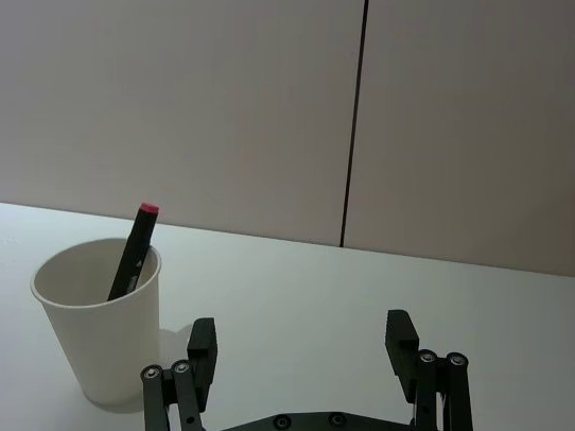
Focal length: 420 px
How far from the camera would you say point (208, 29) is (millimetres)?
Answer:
454 millimetres.
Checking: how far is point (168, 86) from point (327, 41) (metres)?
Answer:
About 0.196 metres.
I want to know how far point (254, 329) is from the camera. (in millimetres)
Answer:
Somewhere near 431 millimetres.
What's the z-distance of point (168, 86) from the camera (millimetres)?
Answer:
Looks like 496 millimetres.
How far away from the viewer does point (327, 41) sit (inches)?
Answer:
The camera is 17.3 inches from point (327, 41).
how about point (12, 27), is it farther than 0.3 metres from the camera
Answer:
Yes.
